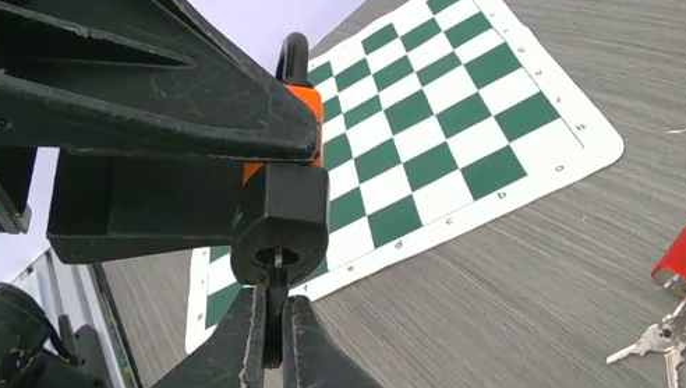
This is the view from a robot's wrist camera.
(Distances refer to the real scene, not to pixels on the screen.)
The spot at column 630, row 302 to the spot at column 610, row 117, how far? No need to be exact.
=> 14 cm
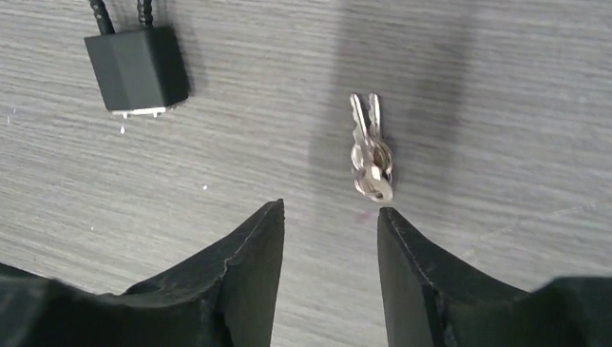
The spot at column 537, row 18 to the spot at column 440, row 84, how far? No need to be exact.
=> 4 cm
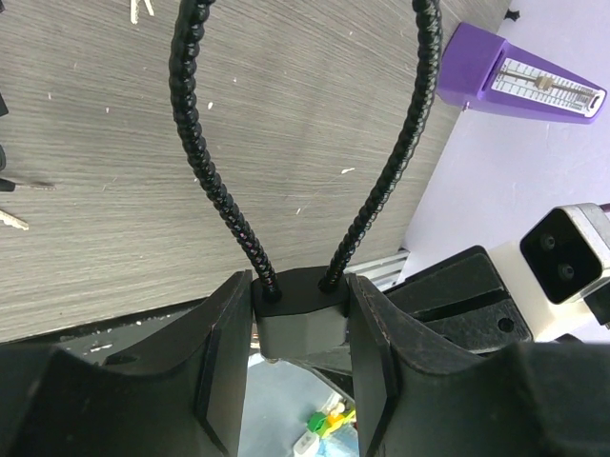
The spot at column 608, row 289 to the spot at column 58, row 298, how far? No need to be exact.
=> 35 cm
